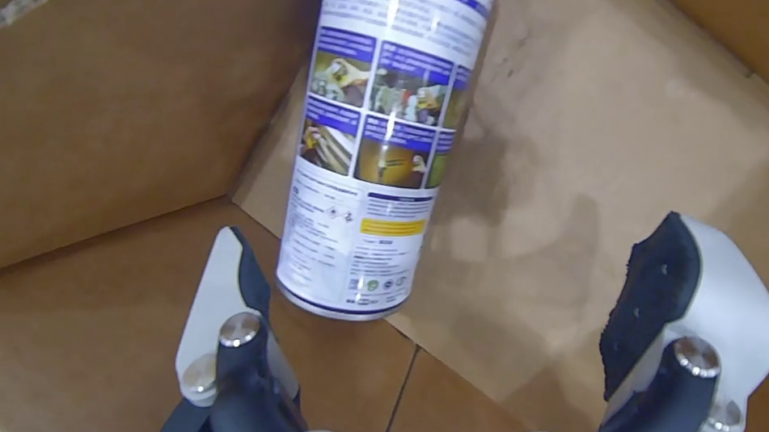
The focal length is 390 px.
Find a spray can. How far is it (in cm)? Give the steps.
Pixel: (382, 122)
Edges: (314, 46), (473, 76)
Apparent size = √((473 − 314)² + (76 − 46)²) = 162 px
Actual size ≈ 6.0 cm
Distance = focal length × actual size ÷ apparent size = 390 × 6.0 ÷ 162 = 14.4 cm
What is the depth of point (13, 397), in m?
0.098
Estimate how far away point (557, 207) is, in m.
0.200
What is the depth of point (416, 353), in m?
0.226
